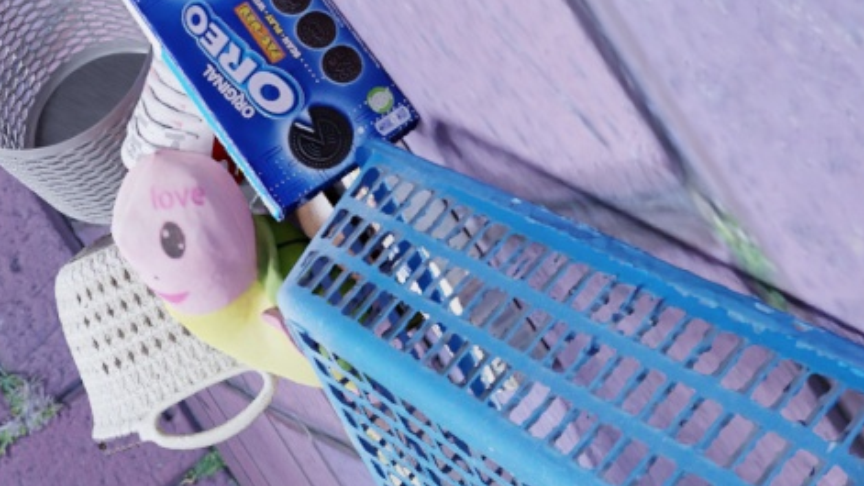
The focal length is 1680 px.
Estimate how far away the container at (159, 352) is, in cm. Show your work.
Edges: (61, 268), (251, 426)
True size ≈ 17.4 cm
Size in pixels = √((251 - 61)² + (426 - 268)²) = 247 px
Distance from the camera = focal length · true size / size in pixels = 1680 · 17.4 / 247 = 118.3 cm
